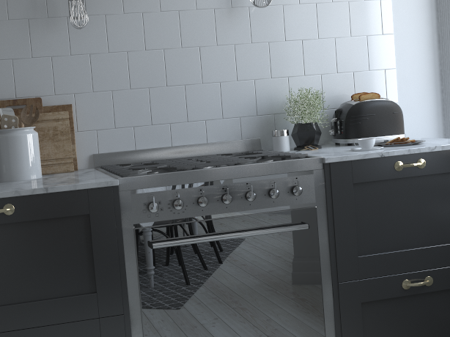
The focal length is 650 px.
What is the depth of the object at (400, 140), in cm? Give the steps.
Endpoints: (385, 142), (416, 140)
Real span ≈ 12.6 cm
Span in the image = √((416 − 385)² + (142 − 140)²) = 31 px
Distance = focal length × real span ÷ span in the image = 650 × 12.6 ÷ 31 = 264.2 cm
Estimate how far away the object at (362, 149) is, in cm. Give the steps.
Endpoints: (349, 149), (383, 148)
Real span ≈ 13.5 cm
Span in the image = √((383 − 349)² + (149 − 148)²) = 34 px
Distance = focal length × real span ÷ span in the image = 650 × 13.5 ÷ 34 = 258.1 cm
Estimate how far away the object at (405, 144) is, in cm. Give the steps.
Endpoints: (375, 143), (422, 142)
Real span ≈ 19.8 cm
Span in the image = √((422 − 375)² + (143 − 142)²) = 47 px
Distance = focal length × real span ÷ span in the image = 650 × 19.8 ÷ 47 = 273.8 cm
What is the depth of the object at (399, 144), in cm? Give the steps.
Endpoints: (375, 143), (422, 142)
Real span ≈ 19.4 cm
Span in the image = √((422 − 375)² + (143 − 142)²) = 47 px
Distance = focal length × real span ÷ span in the image = 650 × 19.4 ÷ 47 = 268.3 cm
